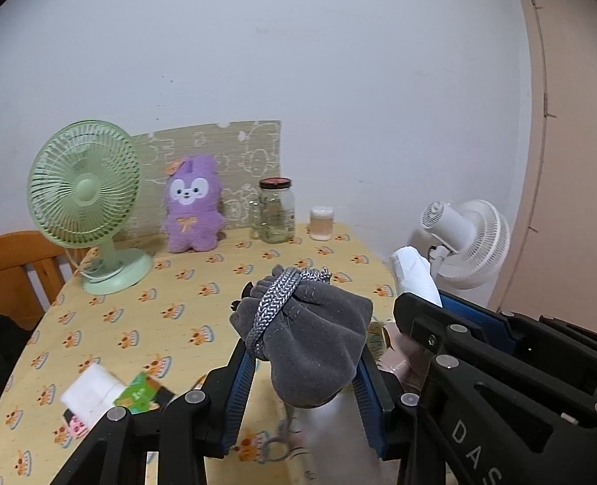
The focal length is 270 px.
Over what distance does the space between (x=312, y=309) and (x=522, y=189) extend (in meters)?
1.27

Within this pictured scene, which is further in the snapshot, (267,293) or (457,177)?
(457,177)

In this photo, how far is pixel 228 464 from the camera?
17.9 cm

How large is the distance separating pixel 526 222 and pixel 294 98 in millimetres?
1049

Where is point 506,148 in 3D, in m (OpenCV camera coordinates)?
(0.837, -0.414, 0.815)

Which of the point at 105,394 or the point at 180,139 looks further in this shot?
the point at 180,139

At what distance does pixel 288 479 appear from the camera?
0.553 feet

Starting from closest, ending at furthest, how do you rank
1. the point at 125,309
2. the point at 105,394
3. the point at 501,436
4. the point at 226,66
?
the point at 501,436 → the point at 105,394 → the point at 125,309 → the point at 226,66

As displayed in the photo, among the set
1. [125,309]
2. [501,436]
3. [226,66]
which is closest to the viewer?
[501,436]

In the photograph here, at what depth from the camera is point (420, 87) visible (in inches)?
26.04

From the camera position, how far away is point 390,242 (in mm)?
851

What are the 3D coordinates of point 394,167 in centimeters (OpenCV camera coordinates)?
(28.2, -22.8, 75.0)

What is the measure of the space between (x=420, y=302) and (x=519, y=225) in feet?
4.00

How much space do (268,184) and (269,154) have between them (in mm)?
128

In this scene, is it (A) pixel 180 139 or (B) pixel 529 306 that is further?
(B) pixel 529 306

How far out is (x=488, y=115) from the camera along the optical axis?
740mm

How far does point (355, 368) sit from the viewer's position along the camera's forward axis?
3.48 inches

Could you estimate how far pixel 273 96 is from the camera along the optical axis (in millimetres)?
597

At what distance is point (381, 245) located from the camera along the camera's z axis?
0.85 metres

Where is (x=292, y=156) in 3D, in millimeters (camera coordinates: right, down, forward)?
(-16, -220, 673)

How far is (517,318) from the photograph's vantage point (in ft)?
0.29

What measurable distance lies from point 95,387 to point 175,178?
474 millimetres

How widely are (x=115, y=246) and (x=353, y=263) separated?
1.941ft
